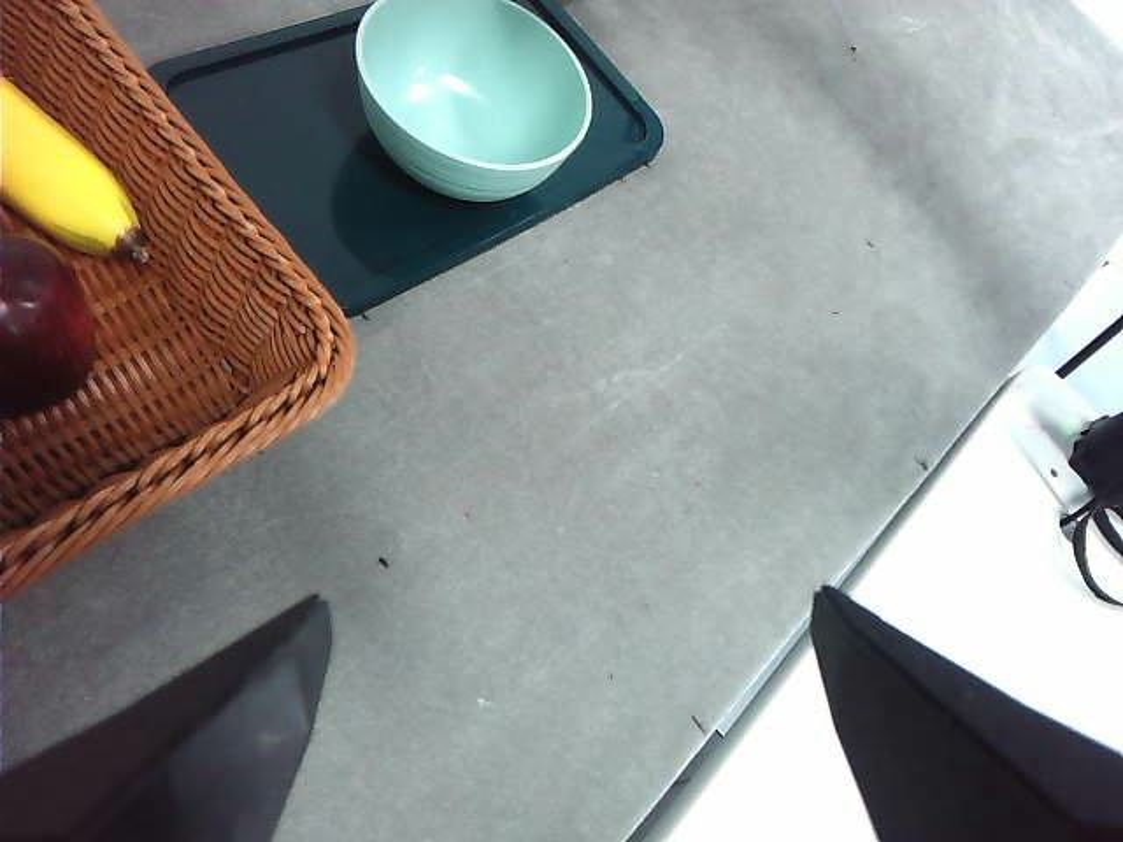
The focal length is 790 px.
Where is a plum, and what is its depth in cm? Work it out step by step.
Location: (39, 327)
Edges: (49, 249), (49, 407)
Apparent size = 407 - 249 = 158 px
True size: about 5.8 cm
Distance from the camera = focal length * true size / apparent size = 790 * 5.8 / 158 = 29.0 cm
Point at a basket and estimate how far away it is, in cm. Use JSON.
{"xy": [195, 351], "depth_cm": 34.4}
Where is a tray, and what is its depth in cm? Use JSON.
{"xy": [300, 142], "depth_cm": 41.6}
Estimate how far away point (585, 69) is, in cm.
51.7
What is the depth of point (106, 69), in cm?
32.8
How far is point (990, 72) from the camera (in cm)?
69.9
